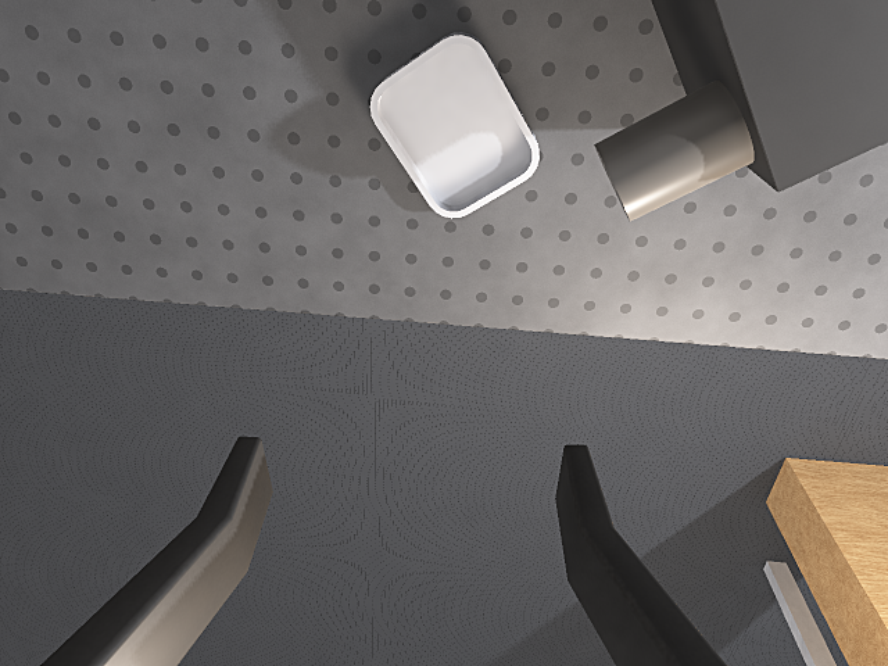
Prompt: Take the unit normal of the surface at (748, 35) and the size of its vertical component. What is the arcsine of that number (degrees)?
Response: 90

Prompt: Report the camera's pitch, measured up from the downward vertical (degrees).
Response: 31

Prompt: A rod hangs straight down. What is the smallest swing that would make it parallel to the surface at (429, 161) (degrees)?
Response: 90

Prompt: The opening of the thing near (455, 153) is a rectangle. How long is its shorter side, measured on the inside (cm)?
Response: 8

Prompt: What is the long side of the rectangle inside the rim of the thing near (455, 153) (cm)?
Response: 10

